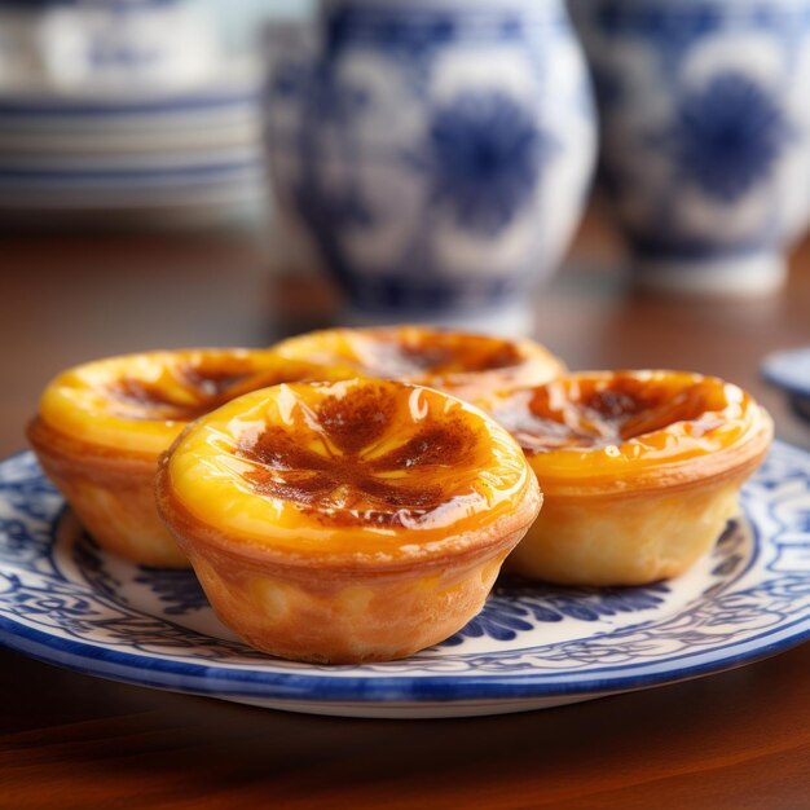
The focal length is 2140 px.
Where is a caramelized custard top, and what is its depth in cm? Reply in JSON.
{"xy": [348, 462], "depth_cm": 43.7}
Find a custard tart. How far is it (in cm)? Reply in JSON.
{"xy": [346, 516], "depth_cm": 40.2}
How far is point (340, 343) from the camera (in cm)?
54.7
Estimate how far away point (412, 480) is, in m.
0.426
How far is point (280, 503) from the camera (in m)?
0.408
